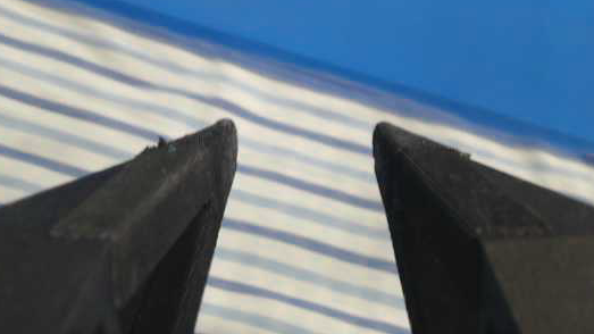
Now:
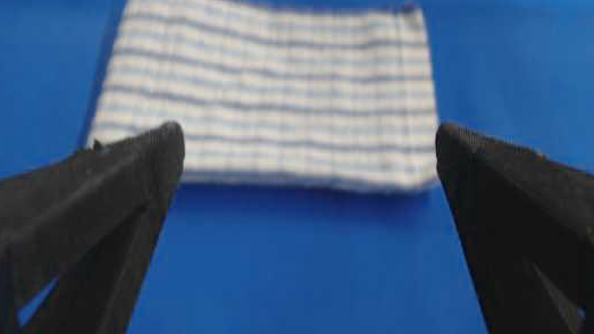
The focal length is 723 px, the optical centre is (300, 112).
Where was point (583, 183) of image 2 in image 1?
on the gripper
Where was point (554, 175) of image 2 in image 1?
on the gripper
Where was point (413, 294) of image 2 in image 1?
out of view
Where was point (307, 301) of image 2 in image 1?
out of view
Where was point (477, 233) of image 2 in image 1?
on the gripper
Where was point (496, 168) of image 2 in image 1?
on the gripper
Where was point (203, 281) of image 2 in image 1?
out of view
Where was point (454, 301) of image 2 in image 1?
out of view
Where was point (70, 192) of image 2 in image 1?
on the gripper
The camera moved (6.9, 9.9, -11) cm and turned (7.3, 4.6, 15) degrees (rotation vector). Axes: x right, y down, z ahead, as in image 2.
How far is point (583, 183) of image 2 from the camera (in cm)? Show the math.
Same point in image 1: it moves with the camera, so can't triangulate
Depth by eye ≈ 10.1 cm
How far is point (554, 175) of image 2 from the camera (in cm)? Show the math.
Same point in image 1: it moves with the camera, so can't triangulate
Depth by eye ≈ 10.7 cm
